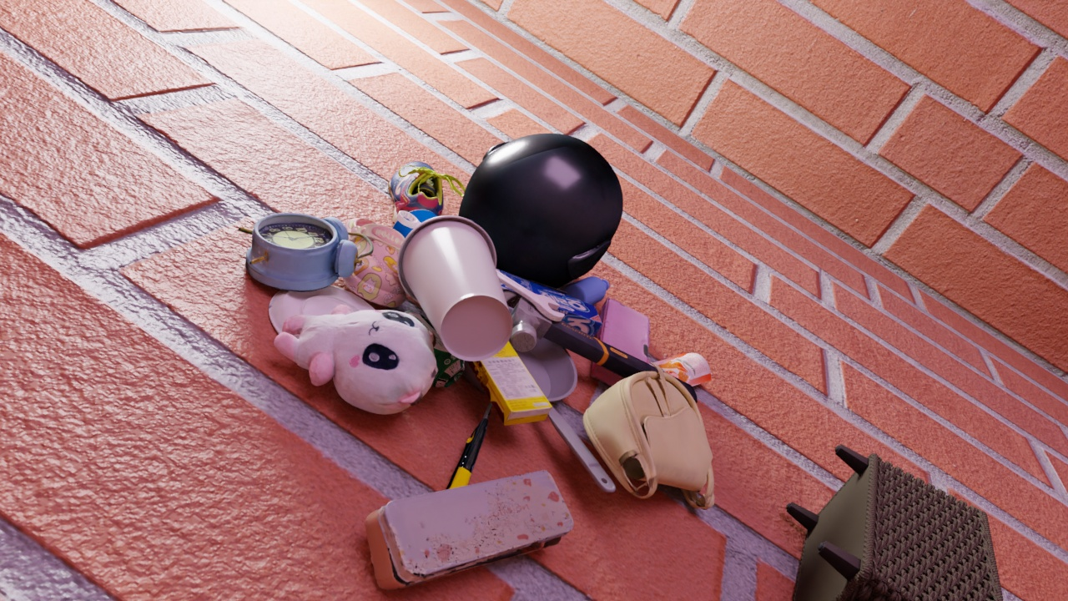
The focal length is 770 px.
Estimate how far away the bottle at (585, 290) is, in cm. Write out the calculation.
Opposite edges: (566, 285), (603, 299)
Actual size across the line of sight ≈ 6.9 cm
Apparent size = √((603 - 566)² + (299 - 285)²) = 40 px
Depth = focal length × actual size / apparent size = 770 × 6.9 / 40 = 132.8 cm
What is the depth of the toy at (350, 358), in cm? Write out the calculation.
Opposite edges: (277, 350), (433, 351)
Actual size across the line of sight ≈ 17.5 cm
Apparent size = √((433 - 277)² + (351 - 350)²) = 156 px
Depth = focal length × actual size / apparent size = 770 × 17.5 / 156 = 86.4 cm
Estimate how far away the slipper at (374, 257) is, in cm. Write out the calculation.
Opposite edges: (375, 222), (375, 304)
Actual size across the line of sight ≈ 11.4 cm
Apparent size = 304 - 222 = 82 px
Depth = focal length × actual size / apparent size = 770 × 11.4 / 82 = 107.0 cm
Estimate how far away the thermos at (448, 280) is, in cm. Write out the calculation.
Opposite edges: (438, 216), (472, 361)
Actual size across the line of sight ≈ 18.3 cm
Apparent size = √((472 - 438)² + (361 - 216)²) = 149 px
Depth = focal length × actual size / apparent size = 770 × 18.3 / 149 = 94.6 cm
